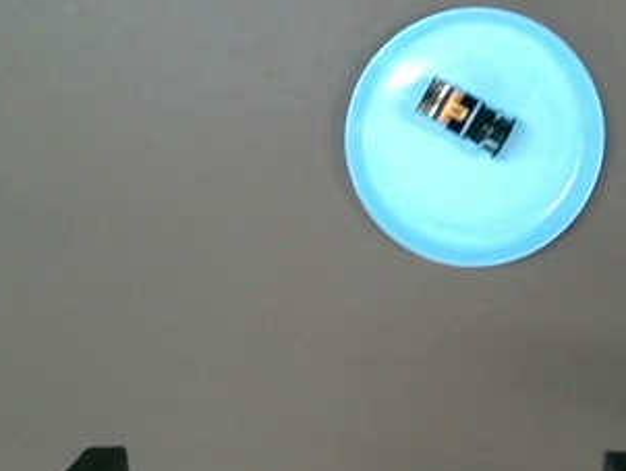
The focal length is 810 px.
Operator: Where along the depth axis is the switch seen at 469,115, counting from the camera?
Robot: about 56 centimetres
Operator: The plate seen at 473,216 — how wide is it in reality?
Robot: about 19 centimetres
Operator: The switch seen at 469,115 and the plate seen at 473,216: distance?
Robot: about 8 centimetres
Operator: Find the distance between the plate seen at 473,216 and the camera.
Robot: about 59 centimetres
